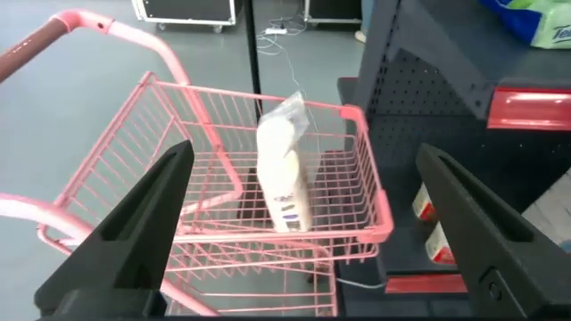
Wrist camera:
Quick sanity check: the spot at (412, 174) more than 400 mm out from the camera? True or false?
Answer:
True.
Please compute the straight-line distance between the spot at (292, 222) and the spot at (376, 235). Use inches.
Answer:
Approximately 5.9 in.
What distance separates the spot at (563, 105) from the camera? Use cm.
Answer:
Approximately 27.6 cm.
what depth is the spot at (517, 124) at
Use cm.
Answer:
Approximately 27.7 cm.
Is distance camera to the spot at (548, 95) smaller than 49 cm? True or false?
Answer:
True.
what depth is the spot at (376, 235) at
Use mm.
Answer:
Approximately 399 mm.
